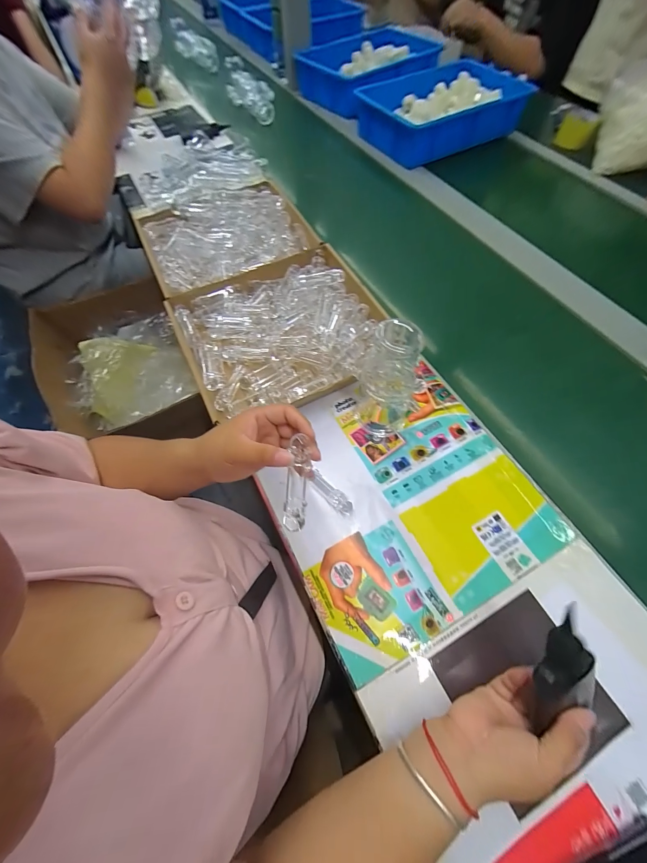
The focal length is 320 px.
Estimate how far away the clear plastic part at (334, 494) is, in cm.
42.8
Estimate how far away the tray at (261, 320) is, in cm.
52.8
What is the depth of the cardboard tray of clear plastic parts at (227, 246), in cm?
62.1
